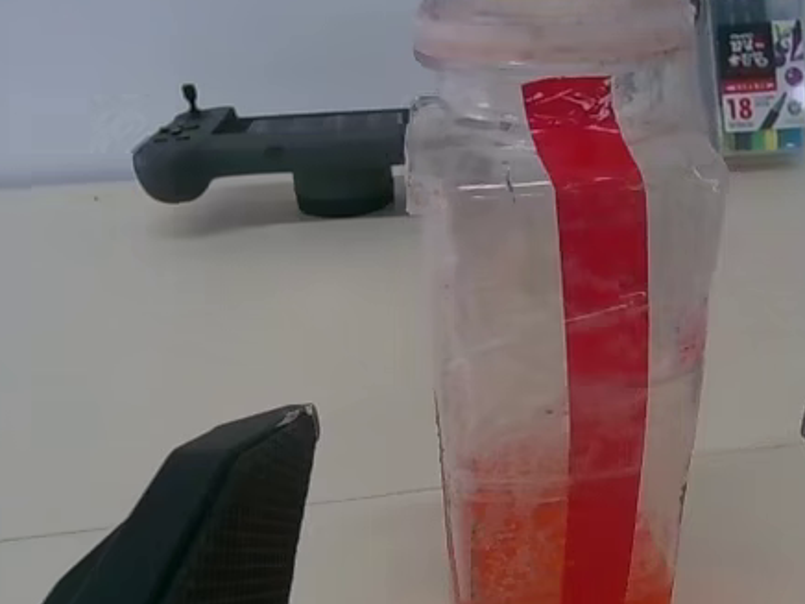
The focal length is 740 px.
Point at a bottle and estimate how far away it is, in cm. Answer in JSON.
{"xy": [567, 174], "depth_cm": 9.5}
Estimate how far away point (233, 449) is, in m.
0.078
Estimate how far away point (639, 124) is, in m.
0.100
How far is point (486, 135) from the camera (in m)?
0.100
